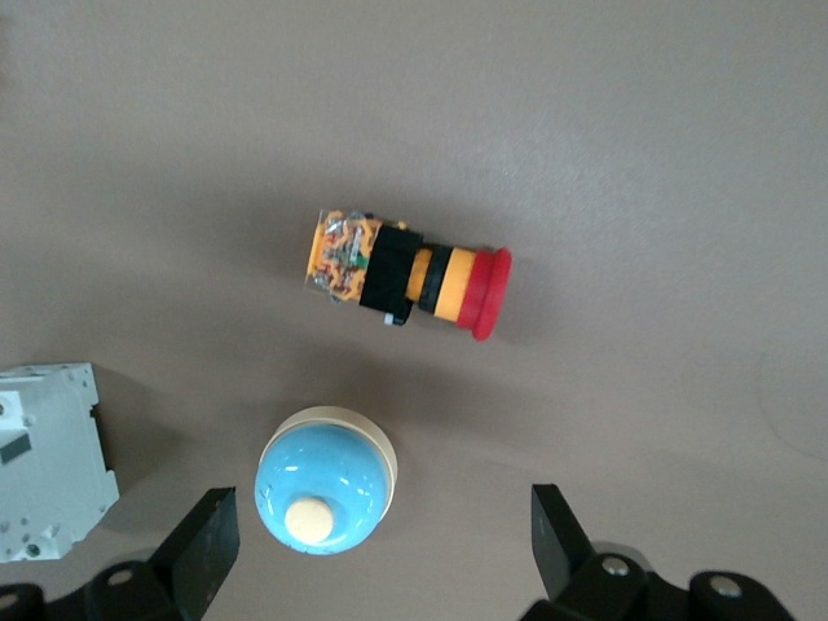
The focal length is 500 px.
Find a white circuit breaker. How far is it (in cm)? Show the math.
Location: (45, 453)
Edge pixels: (60, 364), (60, 558)
Apparent size = 558 - 364 = 194 px
Real size ~ 8.2 cm
Distance = focal length * real size / apparent size = 500 * 8.2 / 194 = 21.1 cm
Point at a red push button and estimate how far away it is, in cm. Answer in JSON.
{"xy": [408, 274], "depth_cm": 19.1}
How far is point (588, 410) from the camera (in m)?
0.229
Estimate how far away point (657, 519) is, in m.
0.239
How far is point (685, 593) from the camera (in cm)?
10.2
